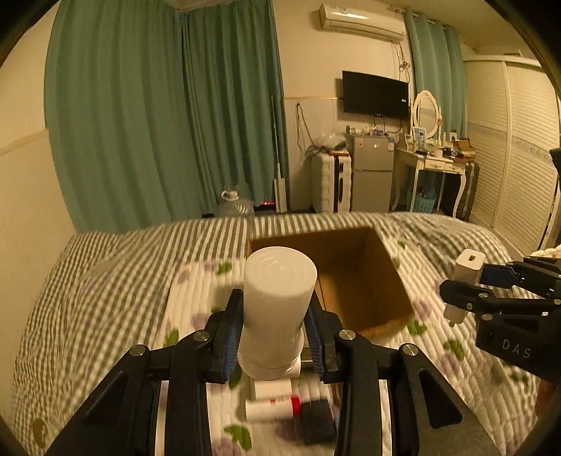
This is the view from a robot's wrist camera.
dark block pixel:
(x=317, y=422)
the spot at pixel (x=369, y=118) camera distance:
1.71 meters.
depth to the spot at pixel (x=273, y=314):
0.09 meters.
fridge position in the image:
(x=372, y=171)
